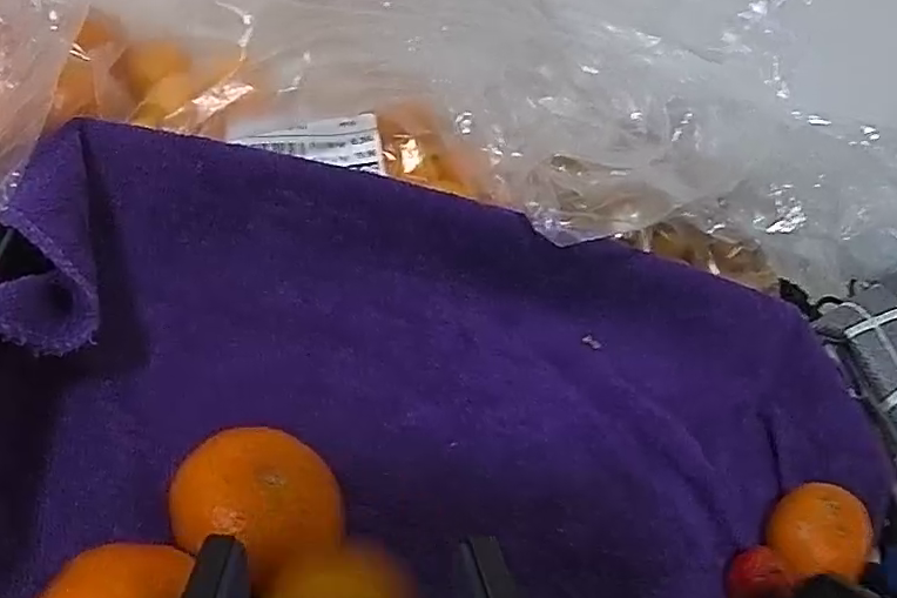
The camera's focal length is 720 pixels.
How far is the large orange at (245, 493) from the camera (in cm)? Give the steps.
Physical size ~ 3.2 cm
Edges: (211, 436), (287, 561)
Size in the image = sqrt((287 - 211)**2 + (561 - 436)**2) = 146 px
Distance = focal length * physical size / size in the image = 720 * 3.2 / 146 = 15.8 cm
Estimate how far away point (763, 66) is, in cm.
27.6
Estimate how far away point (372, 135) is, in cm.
26.0
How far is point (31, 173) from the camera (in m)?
0.190
